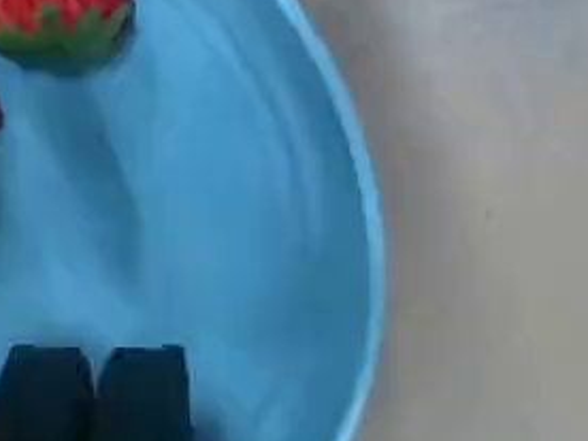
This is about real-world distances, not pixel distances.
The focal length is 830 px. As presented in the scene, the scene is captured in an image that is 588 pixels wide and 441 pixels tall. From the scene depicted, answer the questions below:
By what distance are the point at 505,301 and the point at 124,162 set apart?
3.62 inches

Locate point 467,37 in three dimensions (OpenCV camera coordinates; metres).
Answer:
(0.036, -0.039, 0.181)

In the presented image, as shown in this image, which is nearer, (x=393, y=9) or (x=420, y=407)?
(x=393, y=9)

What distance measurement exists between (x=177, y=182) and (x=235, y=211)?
0.57 inches

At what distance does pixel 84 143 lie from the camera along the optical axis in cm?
18.0

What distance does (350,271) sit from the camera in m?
0.174

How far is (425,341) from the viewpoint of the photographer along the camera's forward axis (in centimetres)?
20.3

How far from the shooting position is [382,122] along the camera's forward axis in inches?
7.33

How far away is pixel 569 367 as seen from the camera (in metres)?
0.206

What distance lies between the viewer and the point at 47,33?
14.8 centimetres

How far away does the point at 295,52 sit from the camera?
0.522ft

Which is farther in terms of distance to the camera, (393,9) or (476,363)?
(476,363)

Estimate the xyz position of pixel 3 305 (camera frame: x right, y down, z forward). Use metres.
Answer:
(-0.069, 0.021, 0.190)

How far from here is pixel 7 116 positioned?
0.579 ft

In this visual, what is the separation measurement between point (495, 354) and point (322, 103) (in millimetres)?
79

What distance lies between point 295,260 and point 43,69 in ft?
0.226

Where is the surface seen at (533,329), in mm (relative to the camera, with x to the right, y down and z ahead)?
(53, 24, 202)

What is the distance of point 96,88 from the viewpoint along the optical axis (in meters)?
0.176

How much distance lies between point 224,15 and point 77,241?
62 mm

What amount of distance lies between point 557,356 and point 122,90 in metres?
0.116
